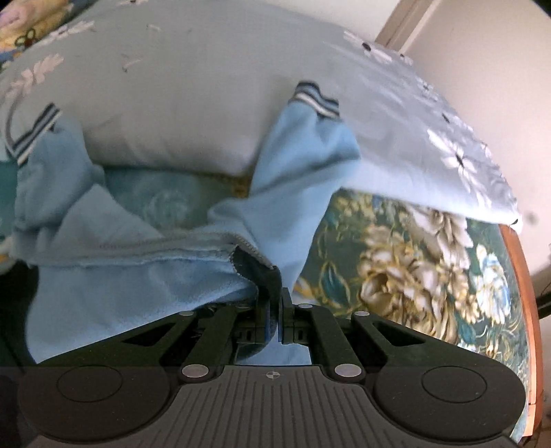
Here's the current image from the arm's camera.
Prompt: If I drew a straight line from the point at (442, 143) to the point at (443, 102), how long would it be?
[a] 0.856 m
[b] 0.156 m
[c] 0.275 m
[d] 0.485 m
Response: [d]

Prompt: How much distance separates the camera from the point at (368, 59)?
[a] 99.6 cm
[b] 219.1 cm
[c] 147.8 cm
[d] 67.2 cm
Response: [d]

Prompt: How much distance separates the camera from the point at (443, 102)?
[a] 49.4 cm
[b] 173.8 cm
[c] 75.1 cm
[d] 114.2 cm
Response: [c]

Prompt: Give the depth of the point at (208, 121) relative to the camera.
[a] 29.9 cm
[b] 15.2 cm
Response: [a]

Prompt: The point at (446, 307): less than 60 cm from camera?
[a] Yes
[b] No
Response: [a]

